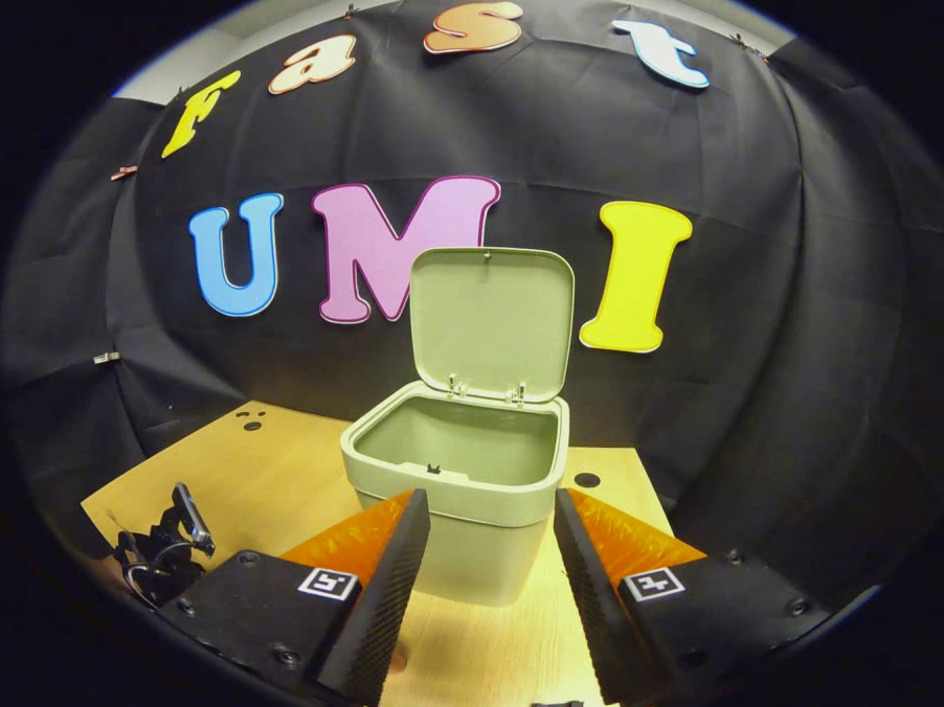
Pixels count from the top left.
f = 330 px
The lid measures 200 millimeters across.
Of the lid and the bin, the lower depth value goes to the bin.
